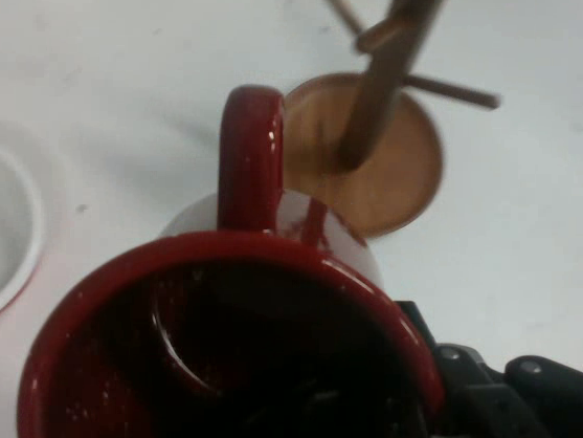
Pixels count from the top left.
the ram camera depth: Not visible
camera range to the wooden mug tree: 45.8 cm
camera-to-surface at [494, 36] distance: 59.2 cm
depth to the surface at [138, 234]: 48.3 cm
